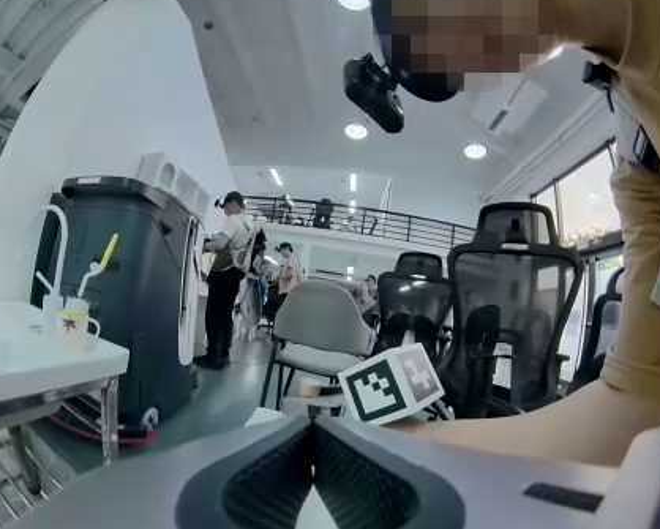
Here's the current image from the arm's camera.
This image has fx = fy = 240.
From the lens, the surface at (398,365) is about 0.7 feet away.
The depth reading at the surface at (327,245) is 20.2 feet.
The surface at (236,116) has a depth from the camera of 19.3 feet.
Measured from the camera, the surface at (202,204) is 9.0 feet away.
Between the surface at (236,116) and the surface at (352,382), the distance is 24.7 feet.
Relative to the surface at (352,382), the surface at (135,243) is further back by 1.7 feet.
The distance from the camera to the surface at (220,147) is 10.7 feet.
